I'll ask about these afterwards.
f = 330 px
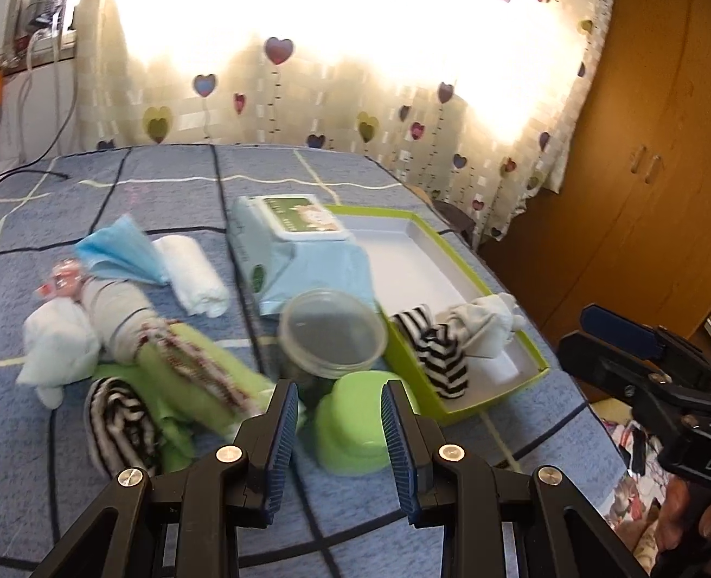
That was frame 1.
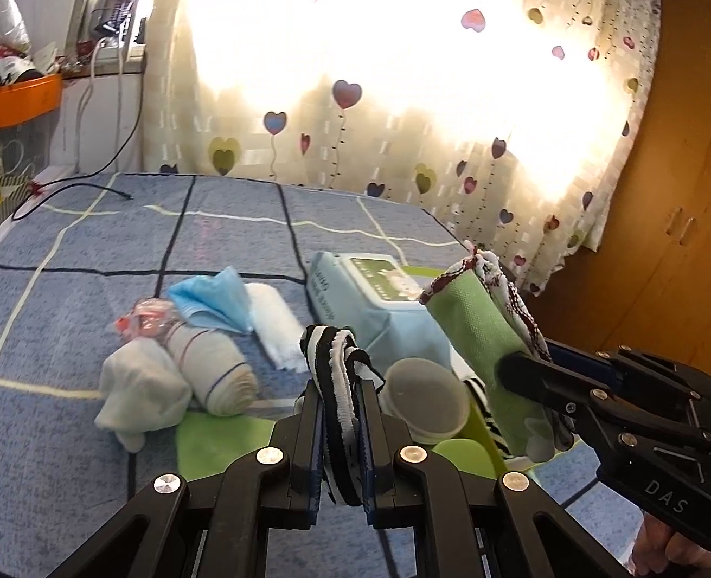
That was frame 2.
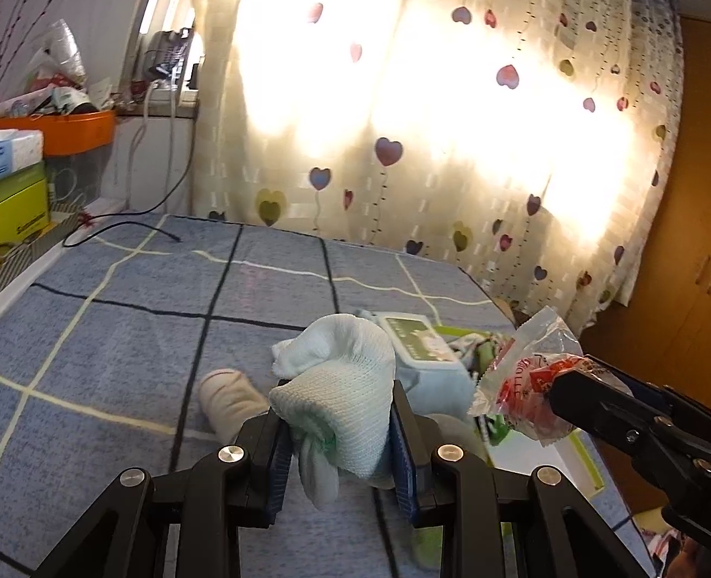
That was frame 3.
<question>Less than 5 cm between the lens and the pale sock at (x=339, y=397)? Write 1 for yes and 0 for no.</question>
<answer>0</answer>
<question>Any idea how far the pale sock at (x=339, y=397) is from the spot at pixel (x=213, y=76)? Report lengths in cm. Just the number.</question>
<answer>61.1</answer>
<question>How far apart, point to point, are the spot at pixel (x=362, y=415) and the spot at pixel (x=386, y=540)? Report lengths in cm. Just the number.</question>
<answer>19.4</answer>
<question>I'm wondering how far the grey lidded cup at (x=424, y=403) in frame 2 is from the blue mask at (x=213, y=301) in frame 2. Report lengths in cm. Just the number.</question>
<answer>16.6</answer>
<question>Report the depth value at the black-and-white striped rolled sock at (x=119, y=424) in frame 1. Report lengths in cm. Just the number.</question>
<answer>14.0</answer>
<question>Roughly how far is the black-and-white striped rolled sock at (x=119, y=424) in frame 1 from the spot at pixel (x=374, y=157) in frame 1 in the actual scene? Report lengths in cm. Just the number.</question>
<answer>78.2</answer>
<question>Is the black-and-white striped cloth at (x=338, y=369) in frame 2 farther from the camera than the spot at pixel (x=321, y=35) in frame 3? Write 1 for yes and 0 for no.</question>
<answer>0</answer>
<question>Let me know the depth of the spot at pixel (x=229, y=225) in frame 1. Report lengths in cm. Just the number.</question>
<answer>33.3</answer>
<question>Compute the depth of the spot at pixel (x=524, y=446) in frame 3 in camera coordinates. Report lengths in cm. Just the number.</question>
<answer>31.6</answer>
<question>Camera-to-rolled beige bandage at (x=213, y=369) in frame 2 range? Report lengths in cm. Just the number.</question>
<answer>20.4</answer>
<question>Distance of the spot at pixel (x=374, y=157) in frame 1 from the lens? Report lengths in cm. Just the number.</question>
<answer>78.6</answer>
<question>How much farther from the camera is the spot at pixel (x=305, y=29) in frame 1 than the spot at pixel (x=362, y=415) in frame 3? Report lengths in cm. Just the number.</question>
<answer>44.0</answer>
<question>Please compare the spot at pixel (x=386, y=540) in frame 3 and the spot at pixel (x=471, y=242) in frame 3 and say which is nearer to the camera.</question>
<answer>spot at pixel (x=386, y=540) in frame 3</answer>
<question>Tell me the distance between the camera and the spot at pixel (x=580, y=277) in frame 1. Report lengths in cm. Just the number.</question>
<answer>88.8</answer>
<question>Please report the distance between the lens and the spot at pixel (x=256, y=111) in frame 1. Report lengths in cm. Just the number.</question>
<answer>62.4</answer>
